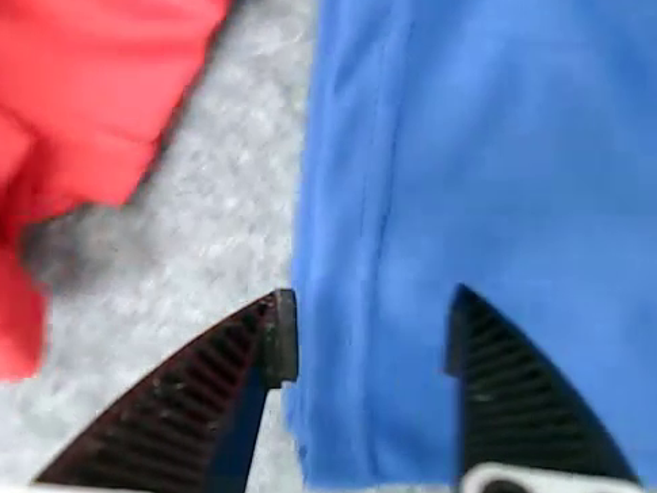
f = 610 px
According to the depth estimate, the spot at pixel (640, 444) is 181 millimeters from the camera.
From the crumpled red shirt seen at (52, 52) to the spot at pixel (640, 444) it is 184 millimeters.
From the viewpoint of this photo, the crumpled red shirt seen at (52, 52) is 125 millimeters away.
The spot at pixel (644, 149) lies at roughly 153 millimeters from the camera.
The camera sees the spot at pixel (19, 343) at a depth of 130 millimeters.
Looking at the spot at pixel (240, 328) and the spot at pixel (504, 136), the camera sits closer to the spot at pixel (240, 328).
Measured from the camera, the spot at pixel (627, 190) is 157 millimeters away.
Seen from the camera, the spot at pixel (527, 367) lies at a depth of 104 millimeters.
